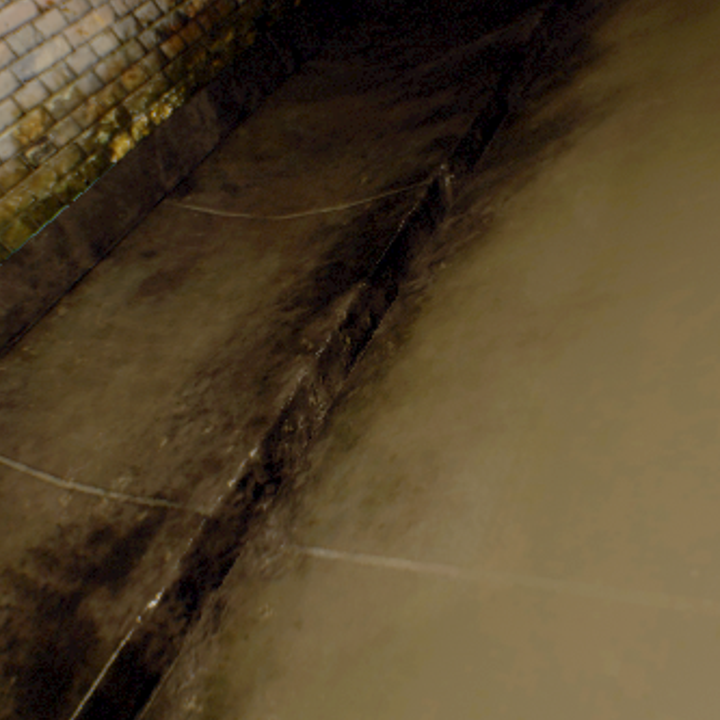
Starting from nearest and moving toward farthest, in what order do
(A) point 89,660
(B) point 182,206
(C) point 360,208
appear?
(A) point 89,660, (C) point 360,208, (B) point 182,206

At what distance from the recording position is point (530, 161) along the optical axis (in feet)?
7.07

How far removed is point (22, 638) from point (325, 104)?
2.59m

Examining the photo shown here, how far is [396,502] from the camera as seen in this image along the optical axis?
4.54ft

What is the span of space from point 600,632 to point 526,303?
0.82m

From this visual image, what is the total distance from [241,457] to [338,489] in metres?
0.26

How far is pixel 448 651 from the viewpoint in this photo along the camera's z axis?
42.2 inches

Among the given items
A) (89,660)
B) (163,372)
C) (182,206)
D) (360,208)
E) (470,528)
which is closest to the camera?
(470,528)

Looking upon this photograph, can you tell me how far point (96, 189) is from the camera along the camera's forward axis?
2.85m

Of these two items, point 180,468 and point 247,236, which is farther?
point 247,236

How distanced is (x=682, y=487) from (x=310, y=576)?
71 cm

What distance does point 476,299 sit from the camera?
1.75 meters

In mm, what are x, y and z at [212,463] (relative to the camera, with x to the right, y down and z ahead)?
(-354, 243, 1687)

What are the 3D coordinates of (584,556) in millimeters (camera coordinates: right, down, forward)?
(330, 284, 1041)

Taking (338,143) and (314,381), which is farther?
(338,143)

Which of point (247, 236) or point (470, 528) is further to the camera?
point (247, 236)

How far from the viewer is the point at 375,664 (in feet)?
3.74

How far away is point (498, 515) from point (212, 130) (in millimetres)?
2678

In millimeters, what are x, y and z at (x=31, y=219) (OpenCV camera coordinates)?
(-1334, -578, 2767)

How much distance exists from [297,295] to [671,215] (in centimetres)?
109

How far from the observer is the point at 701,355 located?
117 cm

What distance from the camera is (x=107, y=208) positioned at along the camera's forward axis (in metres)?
2.88

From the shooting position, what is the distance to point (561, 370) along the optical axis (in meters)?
1.36
